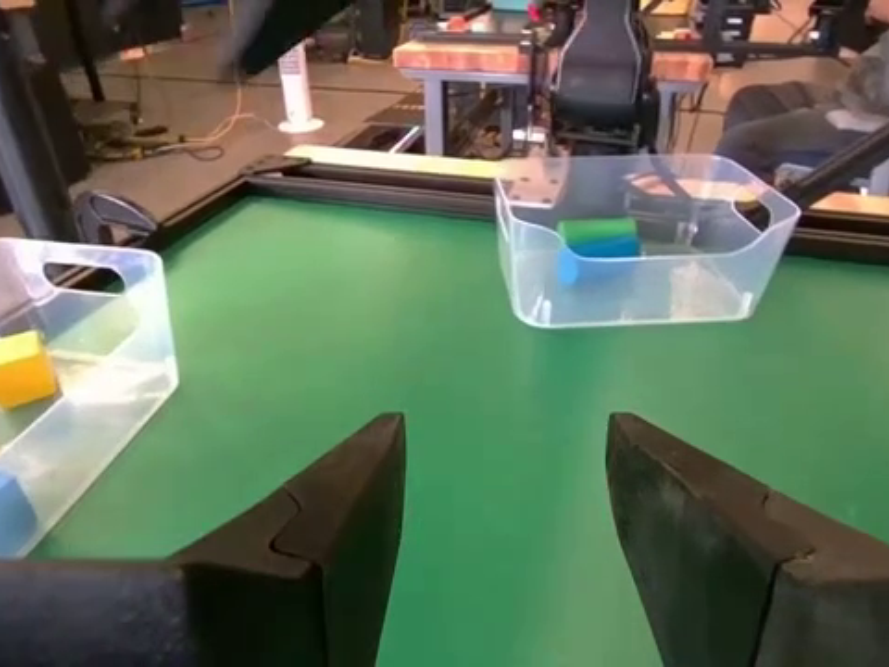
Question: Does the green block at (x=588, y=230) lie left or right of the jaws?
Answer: Right.

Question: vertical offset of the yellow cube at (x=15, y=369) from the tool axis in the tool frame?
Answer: 3.1 in down.

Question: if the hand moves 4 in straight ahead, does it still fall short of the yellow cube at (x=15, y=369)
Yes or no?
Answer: Yes.

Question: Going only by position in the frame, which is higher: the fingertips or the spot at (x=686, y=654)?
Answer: The fingertips.

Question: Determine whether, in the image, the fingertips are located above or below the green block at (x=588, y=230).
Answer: Below.

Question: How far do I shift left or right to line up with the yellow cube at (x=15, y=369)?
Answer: 10.5 in left.

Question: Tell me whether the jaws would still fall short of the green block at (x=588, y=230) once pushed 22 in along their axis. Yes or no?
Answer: No.

